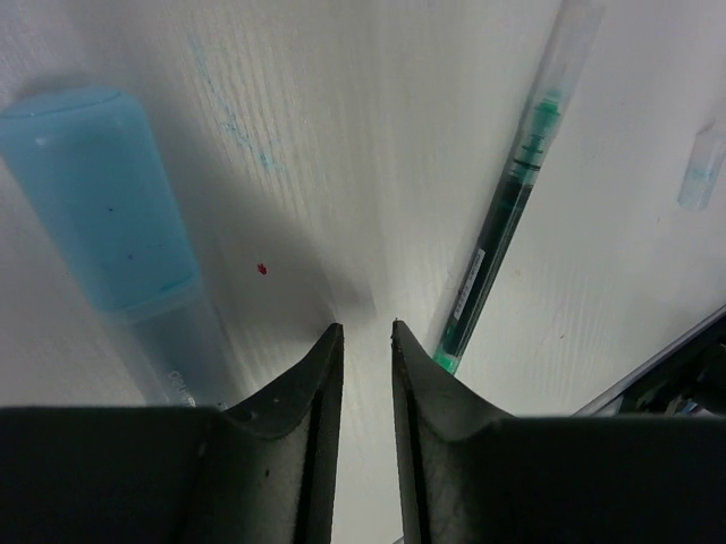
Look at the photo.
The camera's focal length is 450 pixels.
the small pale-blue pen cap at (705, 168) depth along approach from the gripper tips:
10.6 cm
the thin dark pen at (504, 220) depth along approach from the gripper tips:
3.7 cm
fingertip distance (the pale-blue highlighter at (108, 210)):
8.7 cm
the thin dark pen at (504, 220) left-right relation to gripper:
right
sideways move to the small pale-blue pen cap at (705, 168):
17.6 cm right
